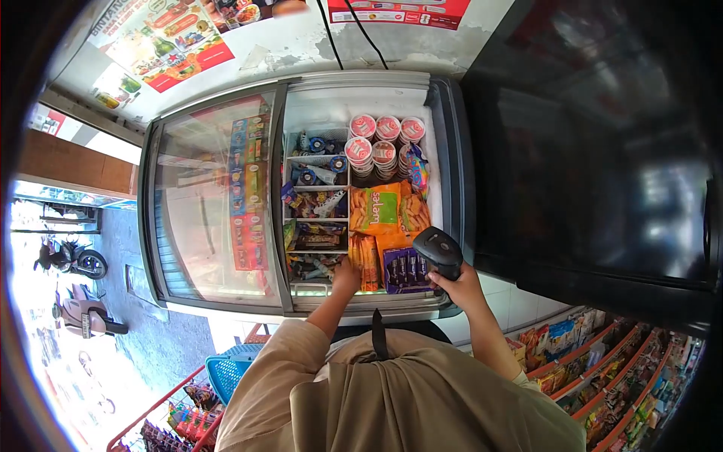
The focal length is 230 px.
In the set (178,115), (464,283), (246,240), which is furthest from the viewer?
(178,115)

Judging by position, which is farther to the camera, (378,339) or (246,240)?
(246,240)

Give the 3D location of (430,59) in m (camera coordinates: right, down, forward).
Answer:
(0.173, -0.478, 0.492)

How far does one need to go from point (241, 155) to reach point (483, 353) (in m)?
0.68

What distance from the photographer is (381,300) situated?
58.8 cm

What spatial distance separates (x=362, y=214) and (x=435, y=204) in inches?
8.09

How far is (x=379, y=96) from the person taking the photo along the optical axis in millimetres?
563

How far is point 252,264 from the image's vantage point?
52.6cm

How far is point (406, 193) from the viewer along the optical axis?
704 millimetres

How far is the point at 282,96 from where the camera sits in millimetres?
485

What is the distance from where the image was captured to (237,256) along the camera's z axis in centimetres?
51.7

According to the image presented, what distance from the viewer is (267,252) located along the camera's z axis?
523 millimetres

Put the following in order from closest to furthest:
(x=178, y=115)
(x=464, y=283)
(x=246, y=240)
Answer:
1. (x=464, y=283)
2. (x=246, y=240)
3. (x=178, y=115)

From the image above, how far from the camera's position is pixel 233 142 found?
489 mm

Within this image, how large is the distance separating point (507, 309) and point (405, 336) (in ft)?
4.56

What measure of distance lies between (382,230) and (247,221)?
1.168 feet

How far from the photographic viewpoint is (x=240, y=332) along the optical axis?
1.27 m

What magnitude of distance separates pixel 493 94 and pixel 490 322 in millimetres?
606

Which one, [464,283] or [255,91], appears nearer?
[464,283]

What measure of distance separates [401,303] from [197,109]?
0.94 metres

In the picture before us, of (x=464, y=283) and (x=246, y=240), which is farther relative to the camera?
(x=246, y=240)

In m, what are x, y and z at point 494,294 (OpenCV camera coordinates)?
(0.883, 0.427, 1.395)

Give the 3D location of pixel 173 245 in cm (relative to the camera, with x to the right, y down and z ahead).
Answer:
(-267.5, 18.3, 236.3)
